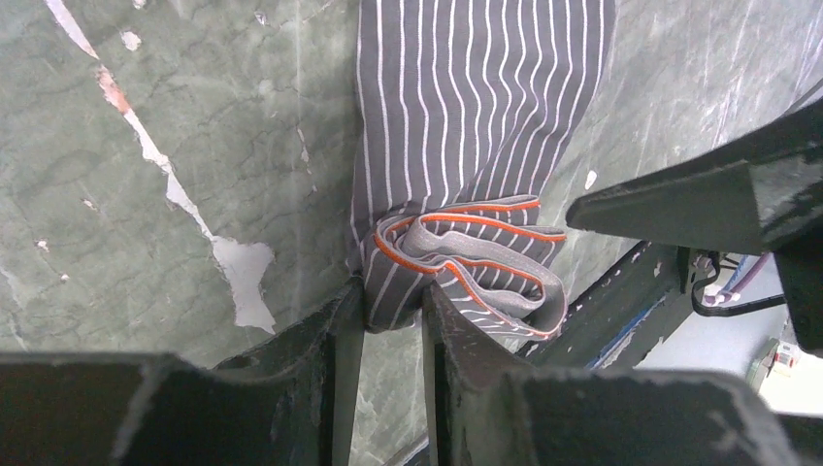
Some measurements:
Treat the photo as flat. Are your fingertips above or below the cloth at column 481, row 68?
below
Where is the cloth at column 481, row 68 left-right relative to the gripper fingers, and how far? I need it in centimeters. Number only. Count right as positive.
3
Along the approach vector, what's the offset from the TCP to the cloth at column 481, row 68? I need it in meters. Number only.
0.05
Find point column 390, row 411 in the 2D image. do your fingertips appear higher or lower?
higher
